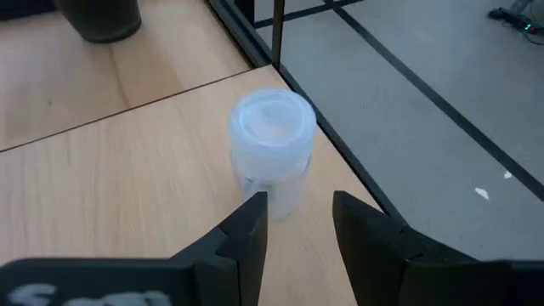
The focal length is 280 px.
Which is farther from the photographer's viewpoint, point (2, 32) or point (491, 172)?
point (491, 172)

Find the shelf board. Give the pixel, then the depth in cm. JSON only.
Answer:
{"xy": [127, 170], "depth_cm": 15.0}

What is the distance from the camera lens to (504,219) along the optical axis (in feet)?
3.456

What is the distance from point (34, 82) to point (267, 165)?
269 mm

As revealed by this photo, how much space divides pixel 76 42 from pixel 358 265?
1.100 feet

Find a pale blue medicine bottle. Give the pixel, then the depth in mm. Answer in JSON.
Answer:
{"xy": [272, 149], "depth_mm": 97}

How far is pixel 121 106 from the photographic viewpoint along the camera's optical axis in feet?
0.769

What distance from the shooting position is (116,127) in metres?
0.167

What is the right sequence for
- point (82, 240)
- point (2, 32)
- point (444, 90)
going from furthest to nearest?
point (444, 90), point (2, 32), point (82, 240)

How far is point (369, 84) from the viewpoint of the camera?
4.727 feet

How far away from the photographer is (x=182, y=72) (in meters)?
0.259

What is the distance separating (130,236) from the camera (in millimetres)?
132

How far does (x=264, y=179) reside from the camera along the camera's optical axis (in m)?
0.112

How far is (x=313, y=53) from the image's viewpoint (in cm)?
156.5

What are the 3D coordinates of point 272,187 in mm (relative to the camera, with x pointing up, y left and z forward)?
(-14, 0, 117)

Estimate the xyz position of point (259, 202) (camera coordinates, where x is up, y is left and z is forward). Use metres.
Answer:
(-0.017, 0.005, 0.093)

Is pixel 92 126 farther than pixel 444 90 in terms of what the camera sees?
No

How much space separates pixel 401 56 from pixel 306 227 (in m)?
1.723

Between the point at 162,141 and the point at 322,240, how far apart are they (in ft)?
0.346
